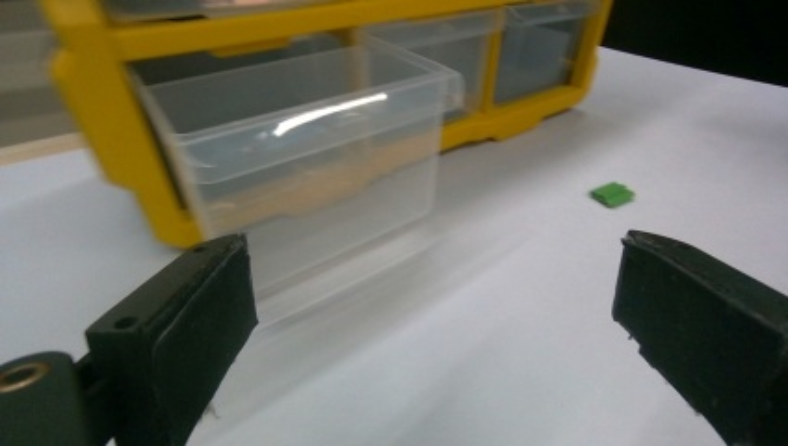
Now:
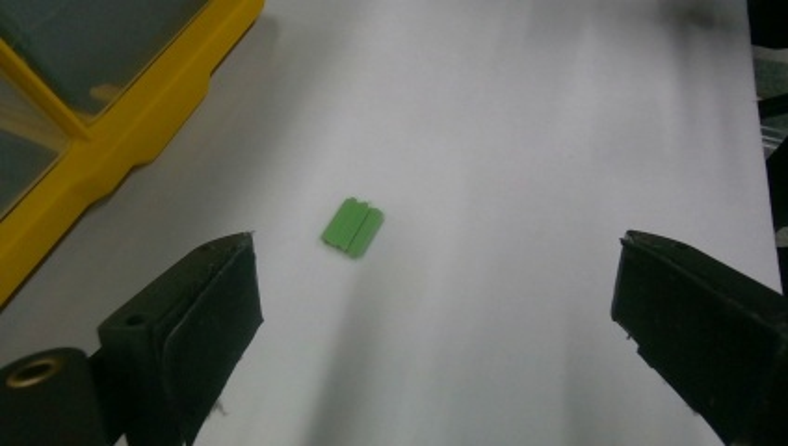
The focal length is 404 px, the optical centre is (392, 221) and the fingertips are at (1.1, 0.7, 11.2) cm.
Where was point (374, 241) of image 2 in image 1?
[625, 203]
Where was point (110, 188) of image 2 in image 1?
[479, 138]
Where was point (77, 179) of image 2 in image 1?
[475, 124]
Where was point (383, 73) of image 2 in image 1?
[652, 147]
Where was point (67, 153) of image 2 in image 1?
[474, 115]
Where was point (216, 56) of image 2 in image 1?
[545, 111]
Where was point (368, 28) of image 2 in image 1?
[647, 128]
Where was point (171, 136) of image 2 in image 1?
[512, 135]
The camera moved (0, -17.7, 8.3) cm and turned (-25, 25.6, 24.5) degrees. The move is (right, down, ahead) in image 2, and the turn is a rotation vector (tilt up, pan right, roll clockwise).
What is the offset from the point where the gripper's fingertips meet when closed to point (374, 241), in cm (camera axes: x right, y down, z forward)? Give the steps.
In image 1: (625, 203)
Lens distortion: small
Without the rotation = (625, 203) rotated by (25, -25.6, -24.5) degrees = (377, -35)
Shift in y = -35 - 241 = -276 px
Pixels from centre = -35 - 221 = -256 px
Depth = (focal length × move down - pixels from centre × move ahead) / shift = (404 × (-17.7) - (-256) × 8.3) / (-276) = (-7150.8 - (-2124.8)) / (-276) = -5026 / (-276) = 18.2 cm
Right of the camera = (x - centre x) × depth / focal length = (374 - 392) × 18.2 / 404 = -0.8 cm
Down from the camera = (y - centre y) × depth / focal length = (241 - 221) × 18.2 / 404 = 0.9 cm
Offset = (right, down, depth) - fingertips = (-0.8, 0.9, 18.2) - (1.1, 0.7, 11.2) = (-1.9, 0.2, 7.0) cm
Between the fingers? no
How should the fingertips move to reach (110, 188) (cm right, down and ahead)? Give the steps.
In image 1: (479, 138)
Lens distortion: small
Without the rotation = (479, 138) rotated by (25, -25.6, -24.5) degrees = (196, -77)
Shift in y = -77 - 188 = -265 px
Pixels from centre = -77 - 221 = -298 px
Depth = (focal length × move down - pixels from centre × move ahead) / shift = (404 × (-17.7) - (-298) × 8.3) / (-265) = (-7150.8 - (-2473.4)) / (-265) = -4677.4 / (-265) = 17.7 cm
Right of the camera ≈ -12.5 cm
Down from the camera ≈ -1.5 cm
Offset = (right, down, depth) - fingertips = (-12.5, -1.5, 17.7) - (1.1, 0.7, 11.2) = (-13.6, -2.2, 6.5) cm
Between the fingers? no
